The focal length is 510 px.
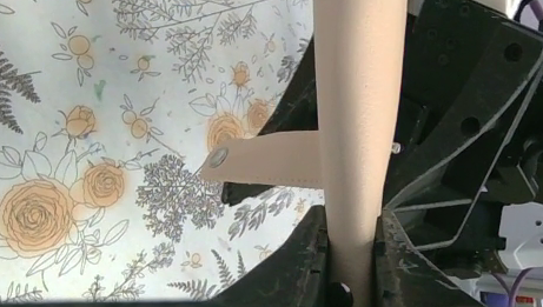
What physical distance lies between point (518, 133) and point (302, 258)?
25.3cm

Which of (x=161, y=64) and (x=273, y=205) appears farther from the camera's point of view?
(x=273, y=205)

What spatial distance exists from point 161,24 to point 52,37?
0.076 m

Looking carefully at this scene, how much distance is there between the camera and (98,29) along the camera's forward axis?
32.1 centimetres

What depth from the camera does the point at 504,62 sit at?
18.6cm

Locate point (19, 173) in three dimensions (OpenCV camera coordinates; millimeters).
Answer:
(-128, 10, 287)

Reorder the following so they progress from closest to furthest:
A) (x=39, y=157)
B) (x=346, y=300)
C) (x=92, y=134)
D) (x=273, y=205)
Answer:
(x=346, y=300), (x=39, y=157), (x=92, y=134), (x=273, y=205)

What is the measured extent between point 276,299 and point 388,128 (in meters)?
0.055

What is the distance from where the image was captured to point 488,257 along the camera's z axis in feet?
1.566

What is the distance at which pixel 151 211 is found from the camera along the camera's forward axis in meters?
0.348

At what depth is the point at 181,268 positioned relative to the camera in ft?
1.202

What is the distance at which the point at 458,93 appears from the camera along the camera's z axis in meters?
0.205

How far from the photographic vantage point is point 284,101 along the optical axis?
225 mm

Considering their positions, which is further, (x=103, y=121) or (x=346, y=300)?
(x=103, y=121)

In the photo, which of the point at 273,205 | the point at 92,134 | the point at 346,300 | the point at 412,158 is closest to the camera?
the point at 346,300

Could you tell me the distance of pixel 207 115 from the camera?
386 millimetres

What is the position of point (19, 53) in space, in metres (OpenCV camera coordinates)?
(-0.129, -0.052, 0.287)

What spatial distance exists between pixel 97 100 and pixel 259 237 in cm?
17.5

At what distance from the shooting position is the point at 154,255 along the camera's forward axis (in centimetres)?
35.0

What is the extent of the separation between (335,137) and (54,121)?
0.747 ft

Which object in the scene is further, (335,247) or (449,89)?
(449,89)

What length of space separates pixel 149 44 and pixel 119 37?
2.1 centimetres

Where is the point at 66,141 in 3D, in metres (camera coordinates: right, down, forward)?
(-0.112, -0.007, 0.305)
